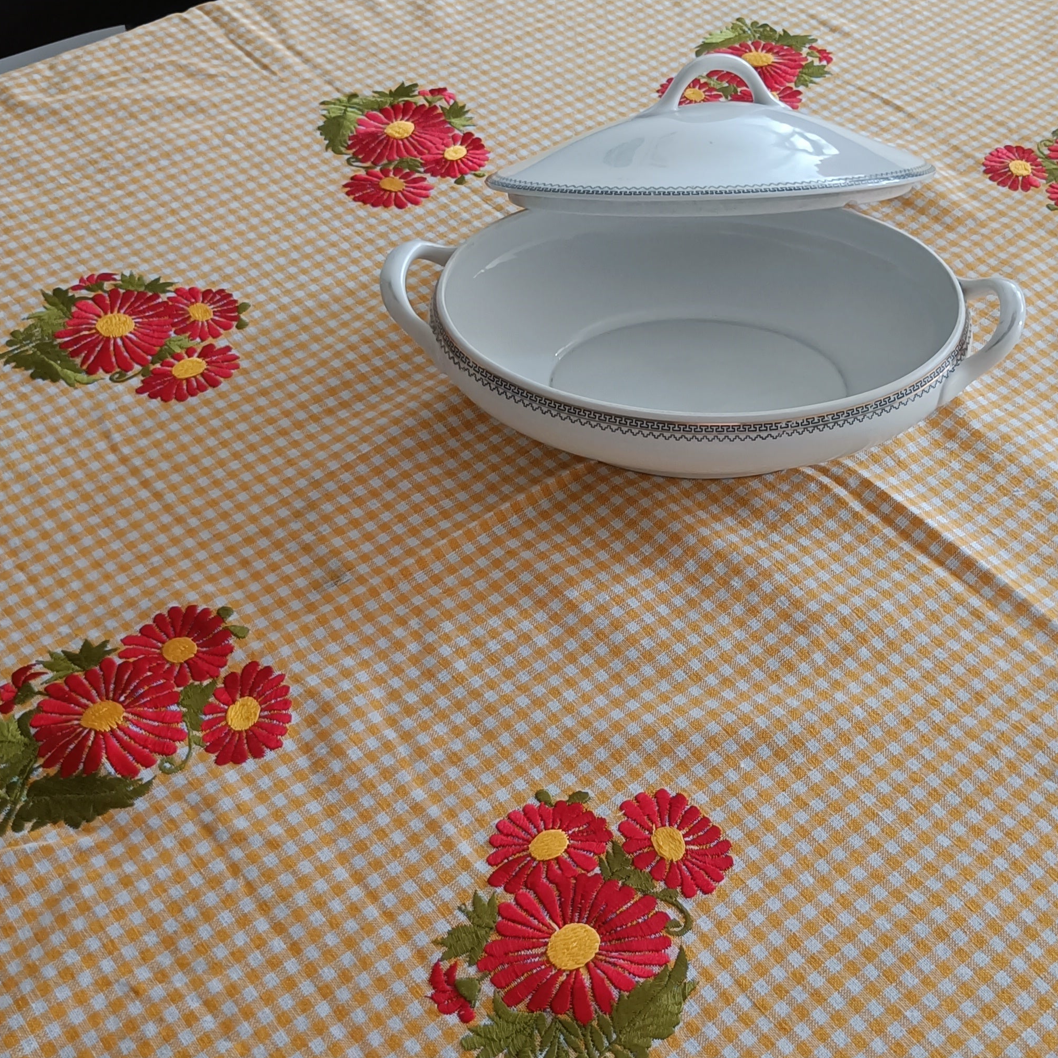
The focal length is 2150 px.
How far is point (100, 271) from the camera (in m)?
1.13
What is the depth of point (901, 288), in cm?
104.8
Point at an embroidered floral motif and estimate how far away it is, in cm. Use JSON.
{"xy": [126, 718], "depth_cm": 90.2}
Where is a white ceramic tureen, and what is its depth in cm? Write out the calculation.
Location: (701, 291)
Opposite edges: (380, 291), (1022, 303)
Size in pixels = sqrt((1022 - 380)^2 + (303 - 291)^2) = 642 px
True size ≈ 30.8 cm
Depth = focal length * true size / size in pixels = 2150 * 30.8 / 642 = 103.1 cm
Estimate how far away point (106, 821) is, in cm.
86.6
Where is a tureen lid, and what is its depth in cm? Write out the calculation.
Location: (712, 160)
Opposite edges: (494, 173), (921, 160)
Size in pixels = sqrt((921 - 494)^2 + (173 - 160)^2) = 427 px
True size ≈ 19.2 cm
Depth = focal length * true size / size in pixels = 2150 * 19.2 / 427 = 96.7 cm
